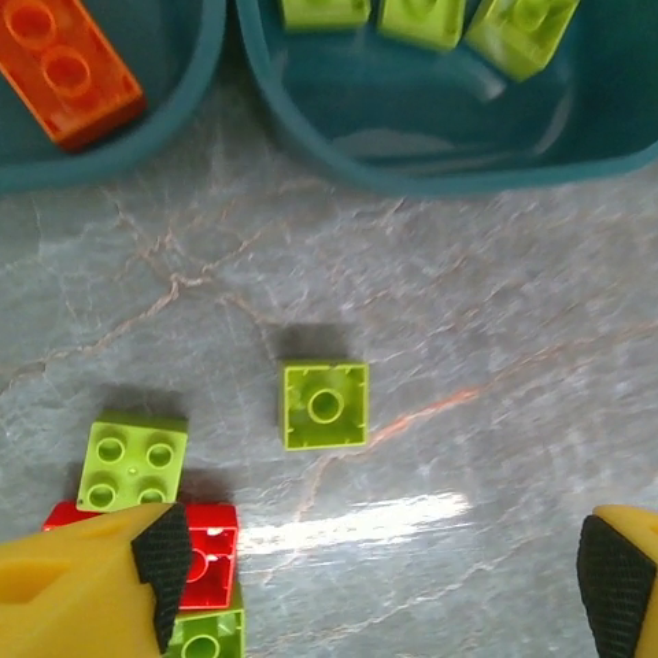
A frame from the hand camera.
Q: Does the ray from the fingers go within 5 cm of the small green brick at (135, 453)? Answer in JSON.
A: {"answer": false}
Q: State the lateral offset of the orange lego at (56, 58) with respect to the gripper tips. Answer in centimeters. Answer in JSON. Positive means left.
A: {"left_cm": 10.2}
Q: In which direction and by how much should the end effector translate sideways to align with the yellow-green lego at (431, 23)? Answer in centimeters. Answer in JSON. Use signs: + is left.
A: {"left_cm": -1.7}
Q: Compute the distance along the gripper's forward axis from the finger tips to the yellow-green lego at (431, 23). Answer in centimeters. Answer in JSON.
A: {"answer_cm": 17.1}
